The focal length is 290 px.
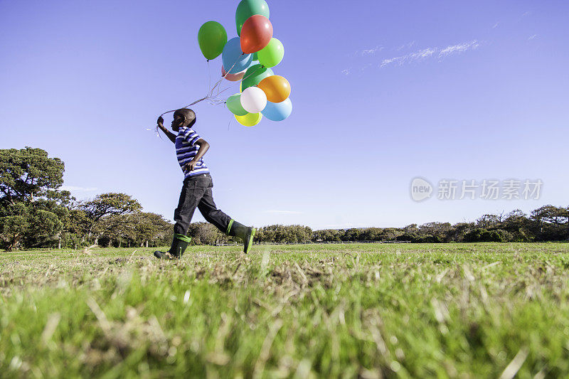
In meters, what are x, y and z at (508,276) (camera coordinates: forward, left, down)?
(2.19, -1.67, 0.65)

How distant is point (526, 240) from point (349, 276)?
43953mm

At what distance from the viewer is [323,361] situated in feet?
2.90

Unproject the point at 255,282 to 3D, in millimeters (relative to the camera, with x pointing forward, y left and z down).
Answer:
(2070, 203, 658)

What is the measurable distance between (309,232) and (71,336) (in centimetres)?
6480

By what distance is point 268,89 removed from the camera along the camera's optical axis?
5.62 meters

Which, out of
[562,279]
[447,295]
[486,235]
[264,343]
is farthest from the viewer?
[486,235]

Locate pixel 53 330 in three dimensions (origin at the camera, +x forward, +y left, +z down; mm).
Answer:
(1015, 799, 487)

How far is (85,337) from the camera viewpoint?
1.05 meters

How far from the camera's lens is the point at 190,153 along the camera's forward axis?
4.57 meters

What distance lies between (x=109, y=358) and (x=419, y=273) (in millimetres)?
2177

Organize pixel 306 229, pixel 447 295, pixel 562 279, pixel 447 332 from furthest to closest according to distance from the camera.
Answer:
pixel 306 229 → pixel 562 279 → pixel 447 295 → pixel 447 332

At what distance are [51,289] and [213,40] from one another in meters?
5.46

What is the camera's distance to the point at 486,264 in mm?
3047

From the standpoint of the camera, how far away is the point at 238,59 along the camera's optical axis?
19.2 feet

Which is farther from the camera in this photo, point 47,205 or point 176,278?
point 47,205

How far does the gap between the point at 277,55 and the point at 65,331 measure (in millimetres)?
5767

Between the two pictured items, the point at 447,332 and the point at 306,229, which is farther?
the point at 306,229

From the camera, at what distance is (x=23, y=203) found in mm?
27141

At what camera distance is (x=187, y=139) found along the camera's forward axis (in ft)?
15.0

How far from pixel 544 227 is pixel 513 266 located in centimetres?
4873

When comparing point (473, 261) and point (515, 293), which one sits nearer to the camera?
point (515, 293)

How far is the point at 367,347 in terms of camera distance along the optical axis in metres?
0.96
